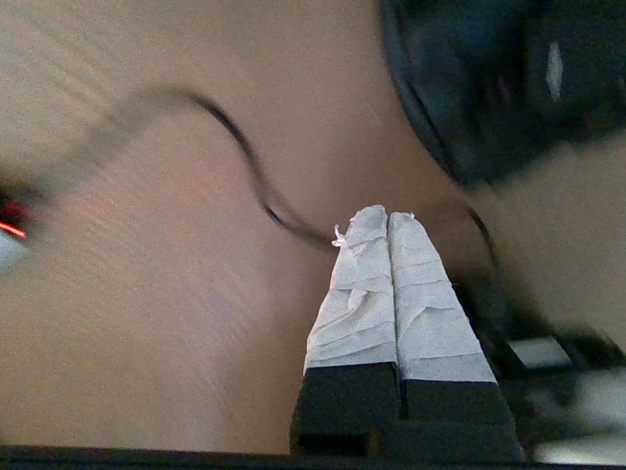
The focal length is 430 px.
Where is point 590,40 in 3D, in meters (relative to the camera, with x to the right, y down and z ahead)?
(0.302, -0.212, 0.443)

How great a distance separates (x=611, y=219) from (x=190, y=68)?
2.191ft

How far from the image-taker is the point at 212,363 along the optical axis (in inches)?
25.62

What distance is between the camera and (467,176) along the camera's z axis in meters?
0.499

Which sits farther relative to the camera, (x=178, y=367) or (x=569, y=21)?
(x=178, y=367)

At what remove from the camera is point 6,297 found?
1.834 ft

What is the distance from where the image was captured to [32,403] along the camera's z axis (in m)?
0.623

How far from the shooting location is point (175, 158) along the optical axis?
1.675 ft

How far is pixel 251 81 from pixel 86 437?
1.905 ft

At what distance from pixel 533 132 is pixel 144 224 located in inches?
19.33

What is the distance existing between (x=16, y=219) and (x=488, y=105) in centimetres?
55.9

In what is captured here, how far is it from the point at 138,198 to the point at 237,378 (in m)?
0.318

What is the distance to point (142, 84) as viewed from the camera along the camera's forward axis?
469 millimetres

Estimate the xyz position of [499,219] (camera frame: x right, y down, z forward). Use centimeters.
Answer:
(28.3, -2.2, 62.5)

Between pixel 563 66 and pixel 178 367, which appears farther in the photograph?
pixel 178 367

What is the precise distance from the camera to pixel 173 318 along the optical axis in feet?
1.994

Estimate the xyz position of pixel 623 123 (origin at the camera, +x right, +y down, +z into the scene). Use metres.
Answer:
(0.399, -0.143, 0.519)

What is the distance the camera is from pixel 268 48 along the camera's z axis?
1.535 ft

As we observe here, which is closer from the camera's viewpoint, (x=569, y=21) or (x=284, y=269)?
(x=569, y=21)

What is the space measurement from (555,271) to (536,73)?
374 mm

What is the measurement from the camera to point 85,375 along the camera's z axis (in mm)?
620
